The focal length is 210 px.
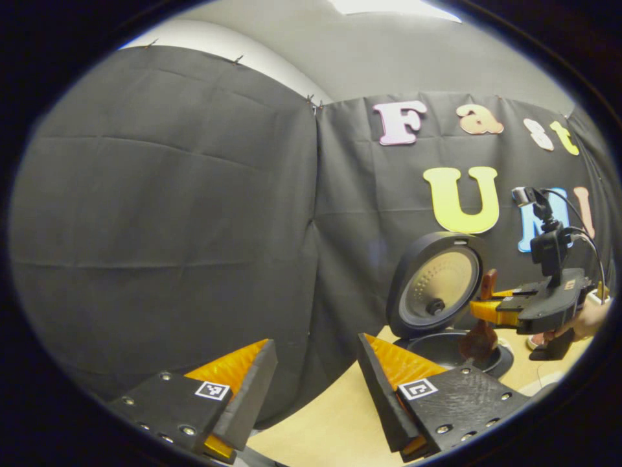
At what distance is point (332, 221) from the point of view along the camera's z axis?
0.967 metres

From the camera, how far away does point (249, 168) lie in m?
0.749

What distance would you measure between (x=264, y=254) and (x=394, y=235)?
540mm

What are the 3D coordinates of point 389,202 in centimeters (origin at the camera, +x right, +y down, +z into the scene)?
(34.5, -15.8, 85.1)

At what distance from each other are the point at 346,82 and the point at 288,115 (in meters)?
2.116

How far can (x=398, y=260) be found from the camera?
0.806m

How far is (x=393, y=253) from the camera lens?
820 mm

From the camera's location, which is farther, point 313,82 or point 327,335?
point 313,82

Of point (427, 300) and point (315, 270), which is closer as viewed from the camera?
point (427, 300)

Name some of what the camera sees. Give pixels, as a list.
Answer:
- rice cooker (451, 347)
- wooden spoon (479, 338)

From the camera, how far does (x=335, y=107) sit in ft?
3.538

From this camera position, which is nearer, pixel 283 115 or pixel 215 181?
pixel 215 181

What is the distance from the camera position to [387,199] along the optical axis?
2.815ft

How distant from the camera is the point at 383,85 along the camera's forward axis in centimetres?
201.9

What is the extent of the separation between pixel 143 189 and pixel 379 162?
960 millimetres

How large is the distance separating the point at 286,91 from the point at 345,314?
143.7 centimetres

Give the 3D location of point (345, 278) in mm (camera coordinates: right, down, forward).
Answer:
(157, 232, 906)

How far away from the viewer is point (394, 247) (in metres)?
0.819
